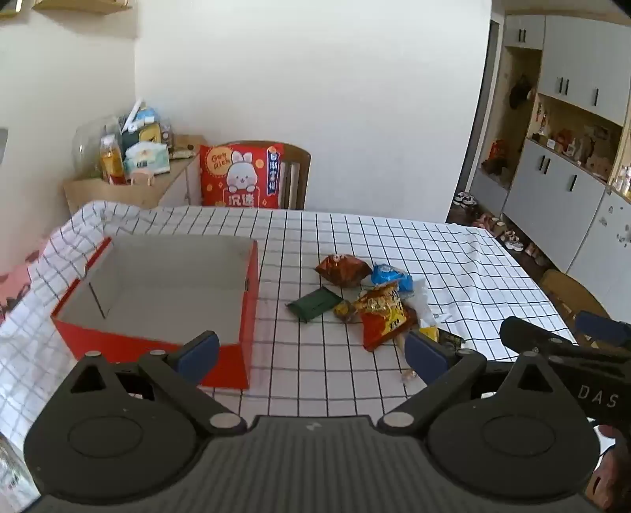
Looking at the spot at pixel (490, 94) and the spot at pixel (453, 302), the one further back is the spot at pixel (490, 94).
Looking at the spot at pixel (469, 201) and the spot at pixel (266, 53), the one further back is the spot at pixel (469, 201).
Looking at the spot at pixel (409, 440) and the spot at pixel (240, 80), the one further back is the spot at pixel (240, 80).
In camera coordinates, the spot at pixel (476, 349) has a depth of 43.5 centimetres.
